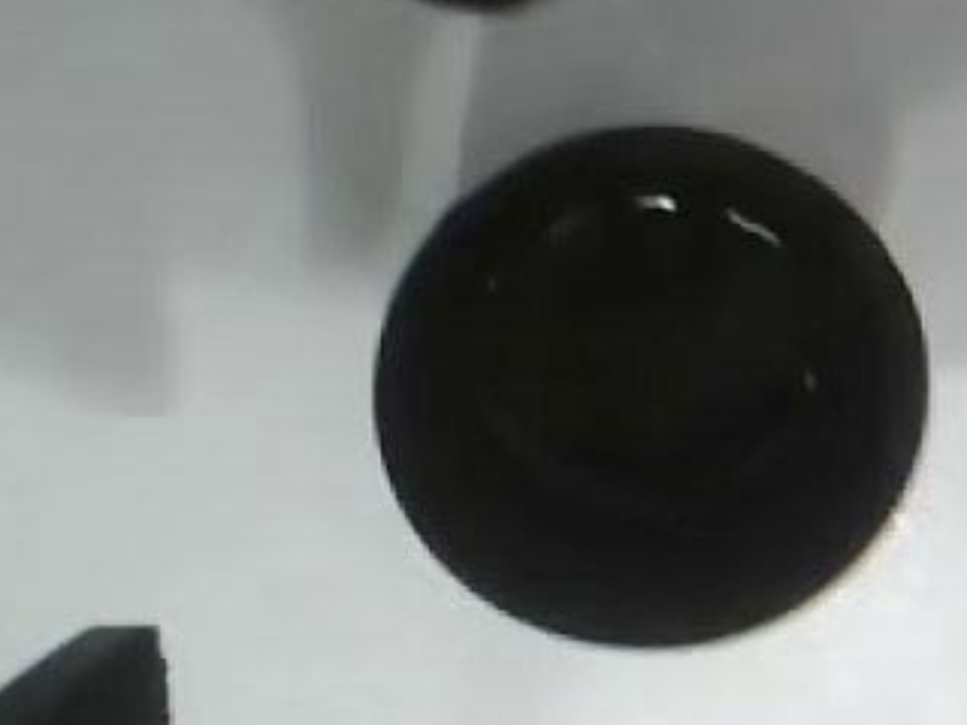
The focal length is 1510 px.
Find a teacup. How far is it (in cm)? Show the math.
Position in the image: (651, 385)
Opposite edges: (376, 388), (926, 388)
Span in pixels = 926 - 376 = 550 px
Physical span ≈ 5.9 cm
Depth = focal length · physical span / span in pixels = 1510 · 5.9 / 550 = 16.2 cm
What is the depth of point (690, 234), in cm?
16.2
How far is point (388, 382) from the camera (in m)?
0.156
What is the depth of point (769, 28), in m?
0.165
